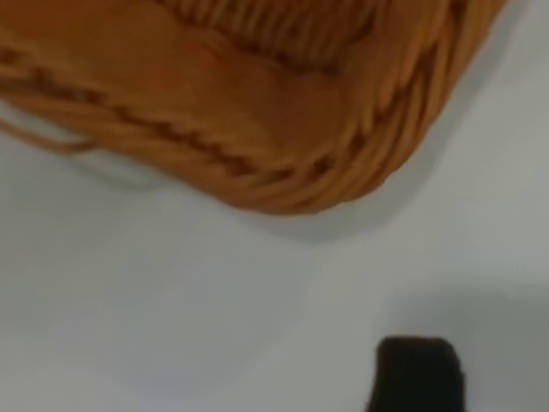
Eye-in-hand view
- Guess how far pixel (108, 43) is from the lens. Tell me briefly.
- The z-distance from the camera to pixel (108, 43) is 33.3 centimeters.
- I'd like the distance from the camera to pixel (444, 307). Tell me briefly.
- From the lens, pixel (444, 307) is about 35.9 centimeters away.
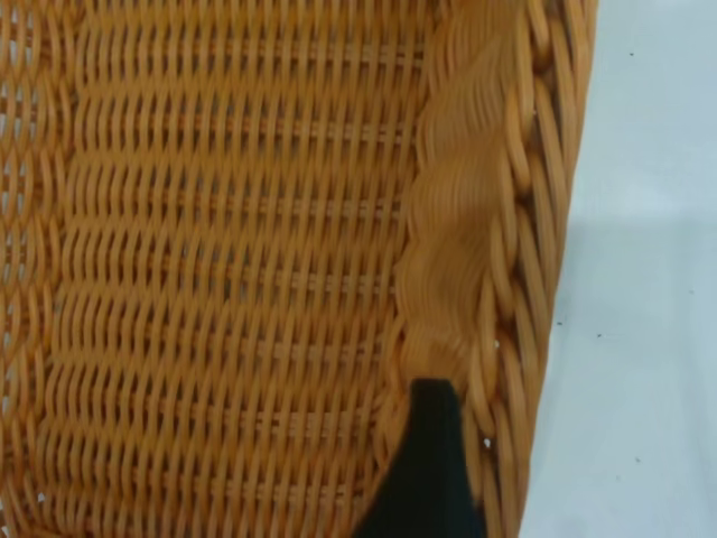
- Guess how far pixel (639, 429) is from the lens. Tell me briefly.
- The z-distance from the camera to pixel (639, 429) is 20.7 centimeters.
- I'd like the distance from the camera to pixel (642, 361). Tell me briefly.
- From the lens, pixel (642, 361) is about 20.6 centimeters away.
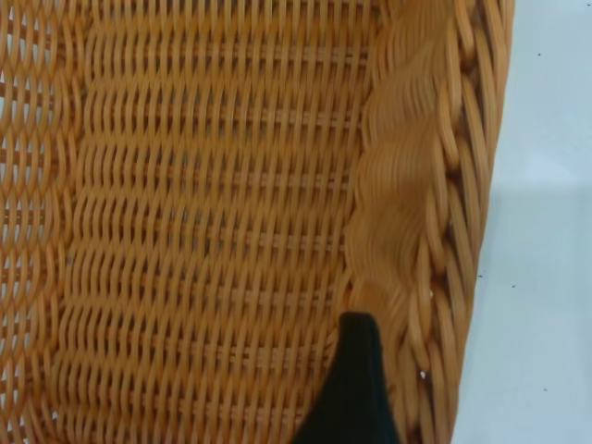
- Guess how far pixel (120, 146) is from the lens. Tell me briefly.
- The z-distance from the camera to pixel (120, 146) is 23.4 centimeters.
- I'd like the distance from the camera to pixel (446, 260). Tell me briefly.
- From the lens, pixel (446, 260) is about 13.7 centimeters away.
